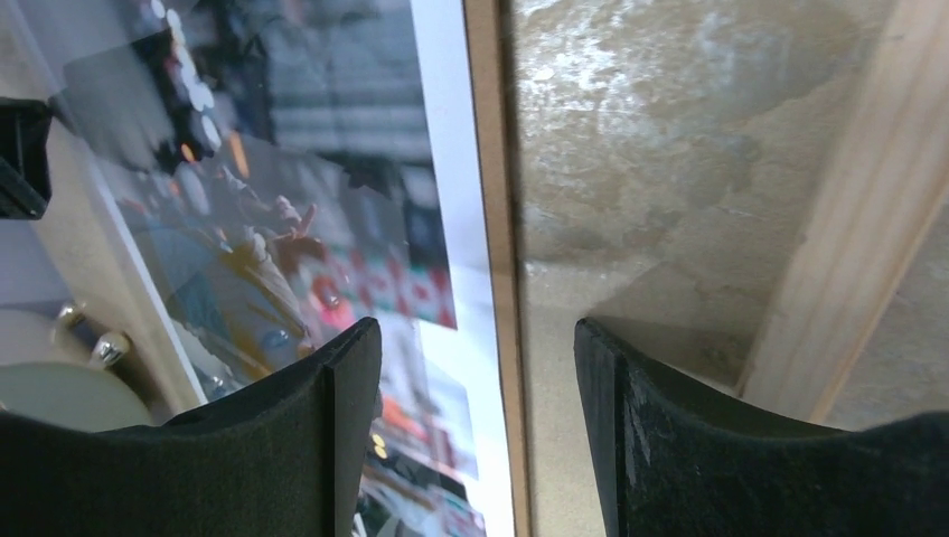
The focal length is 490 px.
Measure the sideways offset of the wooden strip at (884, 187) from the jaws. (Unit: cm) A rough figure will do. Should be 8 cm right.
